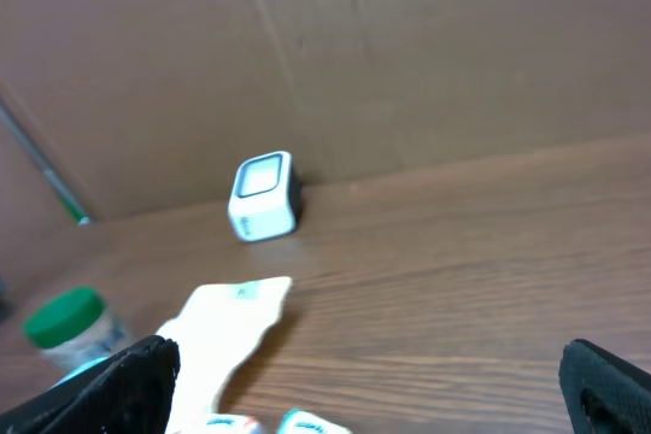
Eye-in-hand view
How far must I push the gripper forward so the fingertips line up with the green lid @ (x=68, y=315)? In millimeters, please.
224mm
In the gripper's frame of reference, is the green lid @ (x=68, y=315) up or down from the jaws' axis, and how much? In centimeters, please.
down by 17.0cm
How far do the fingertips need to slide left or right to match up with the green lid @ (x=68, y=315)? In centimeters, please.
left by 29.7cm
